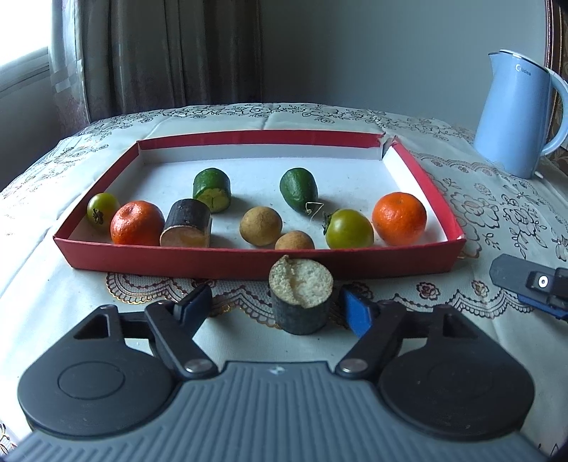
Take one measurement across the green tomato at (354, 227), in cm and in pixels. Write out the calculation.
Physical span ≈ 3.5 cm
Opposite edges: (324, 229), (372, 227)
Apparent span = √((372 − 324)² + (229 − 227)²) = 48 px
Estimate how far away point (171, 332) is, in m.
0.08
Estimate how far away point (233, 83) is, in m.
1.06
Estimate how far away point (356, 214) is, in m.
0.18
